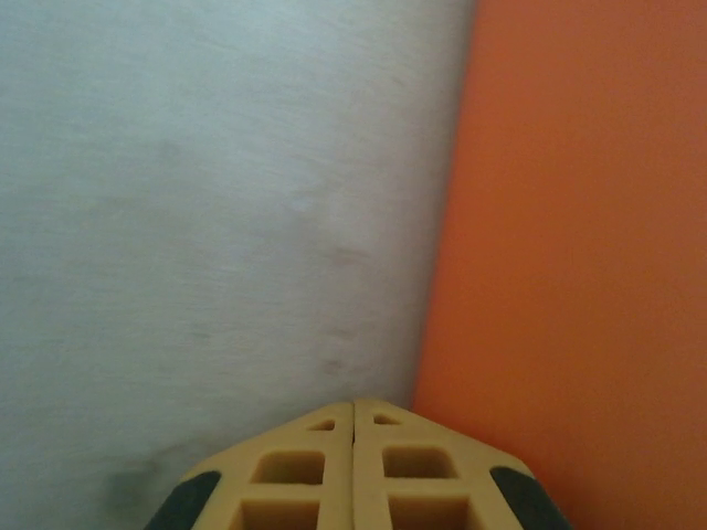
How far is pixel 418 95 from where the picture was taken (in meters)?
0.10

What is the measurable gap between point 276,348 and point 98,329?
3.2cm

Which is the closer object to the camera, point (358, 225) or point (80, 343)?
point (80, 343)

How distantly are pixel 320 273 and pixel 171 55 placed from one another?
0.160ft

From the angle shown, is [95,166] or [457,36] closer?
[95,166]

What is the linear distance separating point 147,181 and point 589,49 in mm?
80

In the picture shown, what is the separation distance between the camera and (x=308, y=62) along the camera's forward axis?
8.7 cm

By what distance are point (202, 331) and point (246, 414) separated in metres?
0.02

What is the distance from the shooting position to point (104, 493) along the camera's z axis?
0.242 ft

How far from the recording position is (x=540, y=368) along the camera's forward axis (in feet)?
0.24

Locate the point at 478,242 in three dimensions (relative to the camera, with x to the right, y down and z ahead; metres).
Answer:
(0.027, -0.004, 0.089)

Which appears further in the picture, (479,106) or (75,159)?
(479,106)

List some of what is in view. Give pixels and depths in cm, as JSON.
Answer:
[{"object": "paper", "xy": [573, 265], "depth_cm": 7.1}]

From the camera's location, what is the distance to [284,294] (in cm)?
8.8

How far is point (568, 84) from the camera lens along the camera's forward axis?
0.253 ft

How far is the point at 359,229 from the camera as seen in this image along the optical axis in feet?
0.31

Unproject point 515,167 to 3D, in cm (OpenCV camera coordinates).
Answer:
(3.3, -1.9, 8.4)

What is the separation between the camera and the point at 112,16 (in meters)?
0.07
